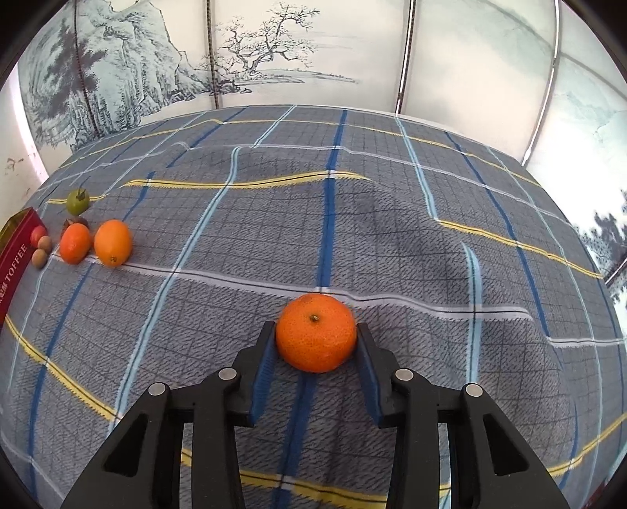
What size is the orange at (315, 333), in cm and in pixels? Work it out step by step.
Physical size ≈ 3.7 cm
Endpoints: (275, 333), (356, 333)
Apparent size = 356 − 275 = 81 px
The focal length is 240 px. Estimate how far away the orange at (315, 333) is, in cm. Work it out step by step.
Distance = focal length × physical size ÷ apparent size = 240 × 3.7 ÷ 81 = 11.0 cm
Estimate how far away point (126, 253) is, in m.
0.150
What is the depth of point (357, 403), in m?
0.104
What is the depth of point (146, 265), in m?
0.155
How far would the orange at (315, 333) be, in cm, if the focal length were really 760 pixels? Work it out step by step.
Distance = focal length × physical size ÷ apparent size = 760 × 3.7 ÷ 81 = 34.7 cm
